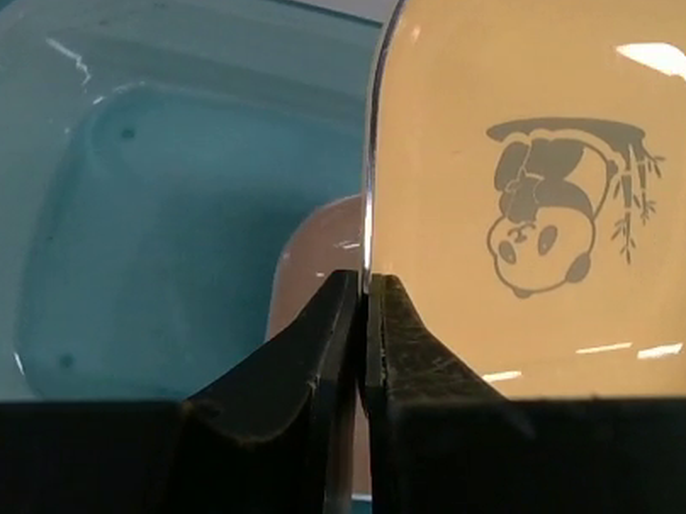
[INFO] point (387,277)–point (676,151) distance (centimetres): 9
[INFO] depth of point (591,240) (centimetres): 16
[INFO] point (128,175) depth from viewpoint (centimetres): 38
[INFO] point (676,151) depth from viewpoint (centimetres): 16
[INFO] line length point (241,296) to point (639,44) (centimetres): 27
[INFO] closest between point (639,44) and point (221,63): point (639,44)
[INFO] viewer distance to point (241,296) (centimetres): 38
